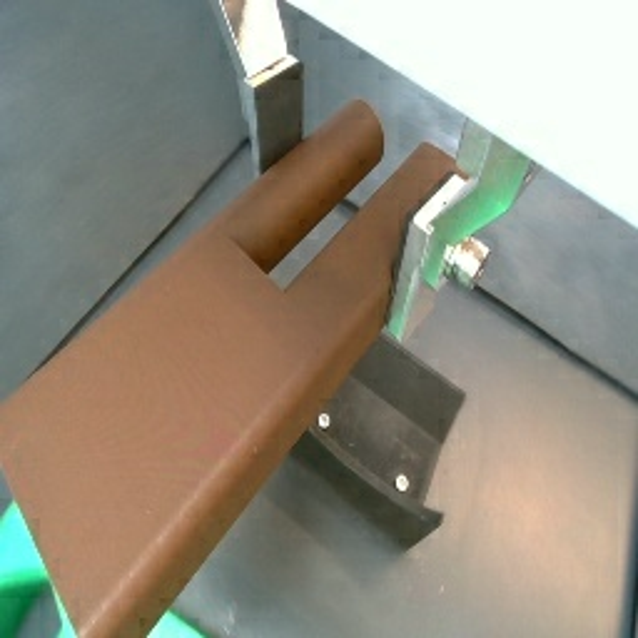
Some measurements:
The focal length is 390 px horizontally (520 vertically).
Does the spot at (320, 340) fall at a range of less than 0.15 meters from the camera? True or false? True.
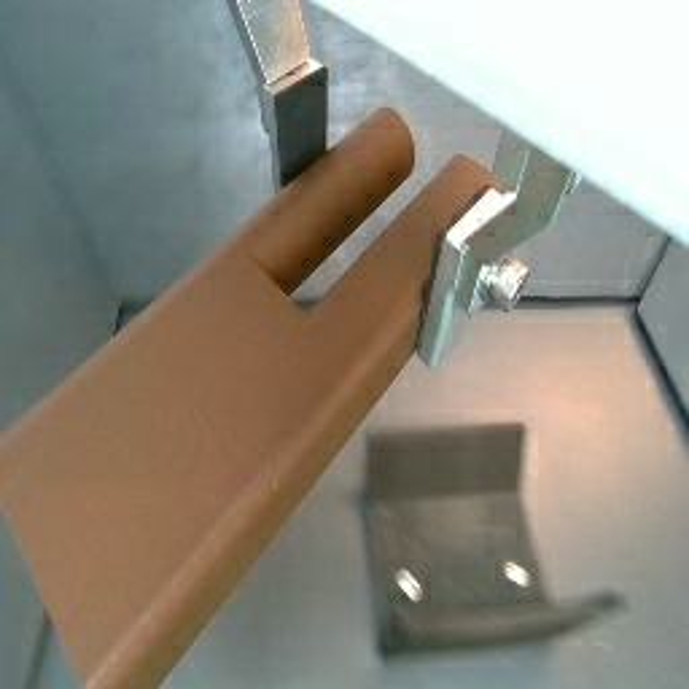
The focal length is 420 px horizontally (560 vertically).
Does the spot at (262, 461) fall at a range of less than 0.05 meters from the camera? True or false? False.
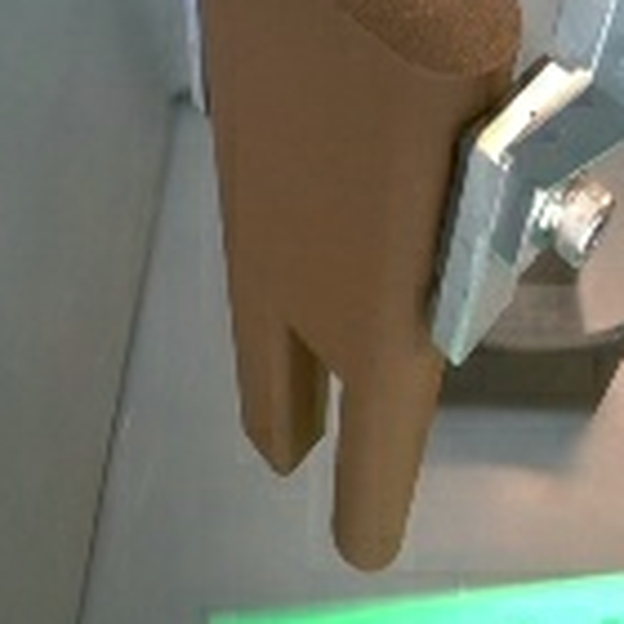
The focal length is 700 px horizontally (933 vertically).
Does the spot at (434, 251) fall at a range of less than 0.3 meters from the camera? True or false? True.
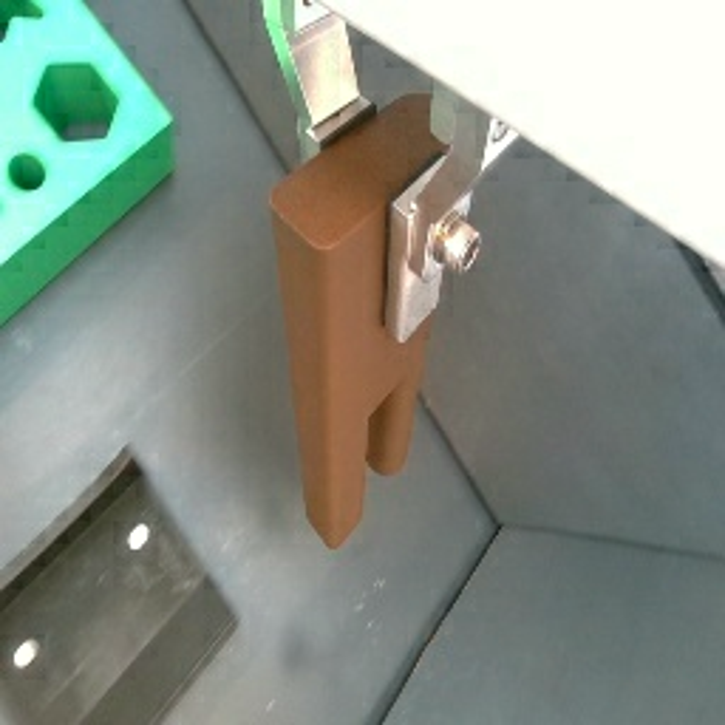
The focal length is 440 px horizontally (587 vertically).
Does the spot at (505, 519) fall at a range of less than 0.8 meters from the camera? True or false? True.
